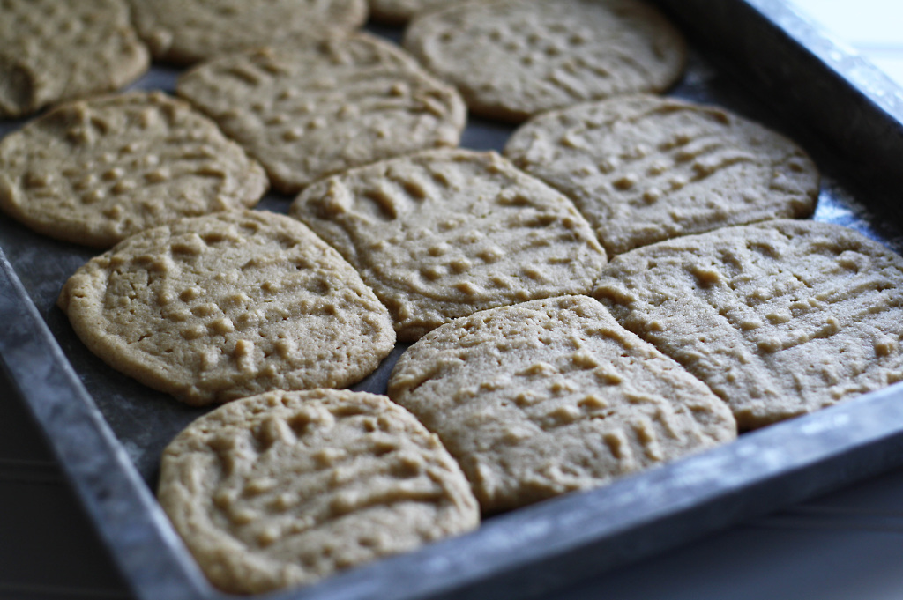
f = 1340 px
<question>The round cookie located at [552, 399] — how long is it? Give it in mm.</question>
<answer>80 mm</answer>
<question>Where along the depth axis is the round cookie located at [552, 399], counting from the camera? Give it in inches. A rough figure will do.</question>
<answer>12 in</answer>
